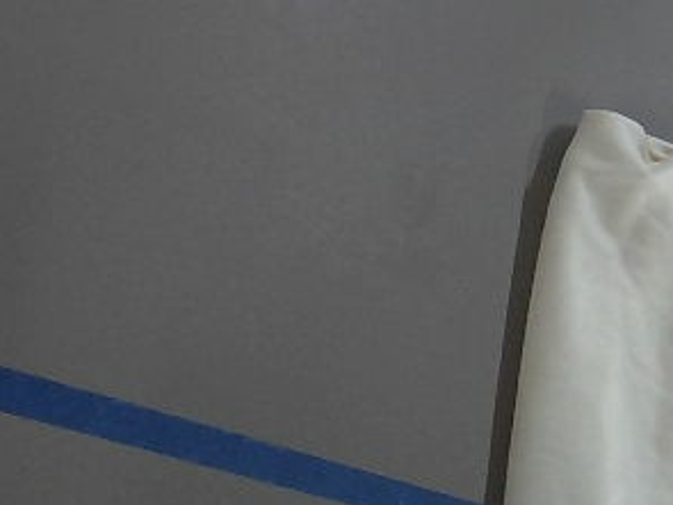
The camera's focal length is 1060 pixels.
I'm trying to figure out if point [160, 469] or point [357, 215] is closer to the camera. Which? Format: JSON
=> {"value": "point [160, 469]"}
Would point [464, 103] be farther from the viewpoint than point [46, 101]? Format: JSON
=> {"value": true}
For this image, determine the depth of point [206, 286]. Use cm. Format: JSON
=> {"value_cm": 27.9}
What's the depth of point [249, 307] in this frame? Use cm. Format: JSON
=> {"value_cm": 28.5}
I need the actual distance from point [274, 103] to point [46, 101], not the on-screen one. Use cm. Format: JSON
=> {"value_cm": 6.5}
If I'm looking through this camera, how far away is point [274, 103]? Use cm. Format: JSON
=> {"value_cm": 30.1}
